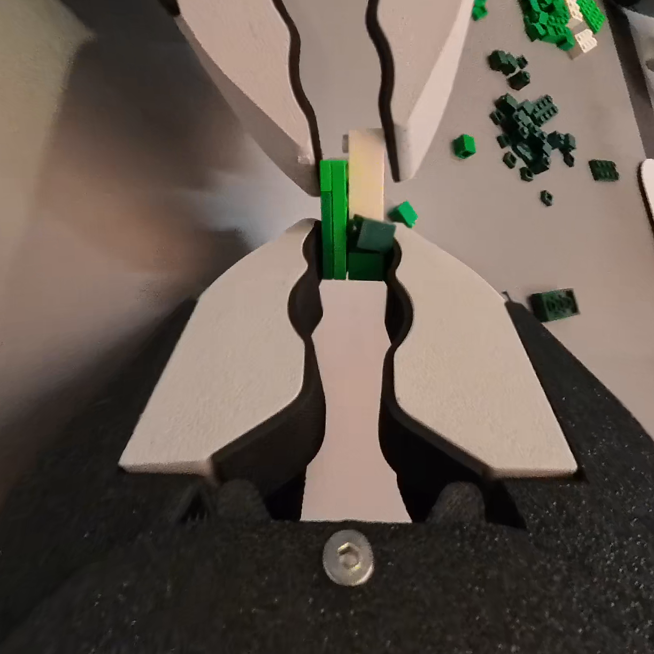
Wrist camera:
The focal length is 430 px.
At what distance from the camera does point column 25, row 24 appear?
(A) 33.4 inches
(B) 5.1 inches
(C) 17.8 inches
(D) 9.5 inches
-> (B)
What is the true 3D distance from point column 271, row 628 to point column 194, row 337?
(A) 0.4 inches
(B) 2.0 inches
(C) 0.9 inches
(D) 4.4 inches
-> (B)
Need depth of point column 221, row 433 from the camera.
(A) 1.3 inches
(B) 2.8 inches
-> (B)
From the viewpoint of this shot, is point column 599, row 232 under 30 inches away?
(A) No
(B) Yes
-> (B)
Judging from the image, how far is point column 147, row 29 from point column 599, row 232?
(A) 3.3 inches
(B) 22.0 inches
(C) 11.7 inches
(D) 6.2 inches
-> (C)
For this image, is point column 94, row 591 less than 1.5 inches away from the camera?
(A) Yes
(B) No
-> (B)
